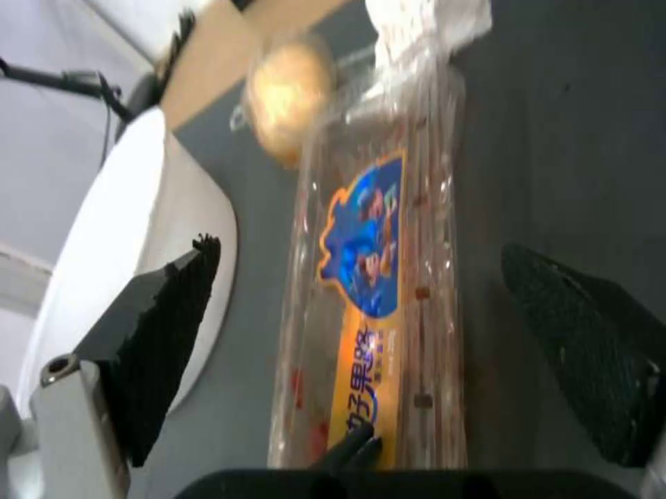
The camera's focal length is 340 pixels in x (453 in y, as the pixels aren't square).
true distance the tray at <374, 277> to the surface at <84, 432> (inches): 5
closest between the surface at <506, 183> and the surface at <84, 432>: surface at <84, 432>
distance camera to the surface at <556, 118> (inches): 7
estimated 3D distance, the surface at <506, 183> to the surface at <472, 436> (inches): 4
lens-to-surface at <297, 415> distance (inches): 7
